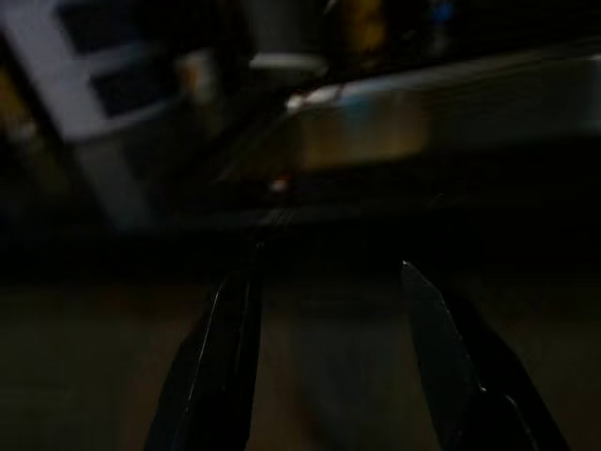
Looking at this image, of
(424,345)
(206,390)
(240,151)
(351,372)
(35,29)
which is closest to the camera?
(206,390)

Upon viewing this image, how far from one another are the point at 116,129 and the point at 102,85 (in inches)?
2.68

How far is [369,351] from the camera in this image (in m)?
0.267

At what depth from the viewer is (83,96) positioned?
587mm

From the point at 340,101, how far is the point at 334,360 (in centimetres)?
42.3

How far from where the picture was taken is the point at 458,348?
0.075 metres

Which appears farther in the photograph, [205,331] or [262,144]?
[262,144]

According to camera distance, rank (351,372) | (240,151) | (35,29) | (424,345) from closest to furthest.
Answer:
(424,345)
(351,372)
(240,151)
(35,29)

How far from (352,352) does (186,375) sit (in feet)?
0.724

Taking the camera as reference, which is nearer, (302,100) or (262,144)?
(262,144)

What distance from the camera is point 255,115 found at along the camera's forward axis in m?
0.547

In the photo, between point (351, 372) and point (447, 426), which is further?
point (351, 372)

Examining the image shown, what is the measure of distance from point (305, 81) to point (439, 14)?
8.30 inches

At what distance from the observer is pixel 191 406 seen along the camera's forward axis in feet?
0.209

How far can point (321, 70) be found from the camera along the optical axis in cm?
58.7

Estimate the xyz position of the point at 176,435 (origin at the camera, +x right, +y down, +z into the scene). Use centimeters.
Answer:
(-2.0, 3.5, 6.1)

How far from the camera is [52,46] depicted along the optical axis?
558 mm

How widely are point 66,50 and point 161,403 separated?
65.2cm

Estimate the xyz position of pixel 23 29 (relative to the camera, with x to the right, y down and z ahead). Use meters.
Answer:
(-0.402, -0.276, 0.554)

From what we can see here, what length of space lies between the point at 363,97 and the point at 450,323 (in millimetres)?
548

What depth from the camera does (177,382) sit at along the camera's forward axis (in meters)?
0.068

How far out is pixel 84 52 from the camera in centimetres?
56.9

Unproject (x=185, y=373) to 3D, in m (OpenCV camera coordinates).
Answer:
(-0.021, 0.028, 0.069)
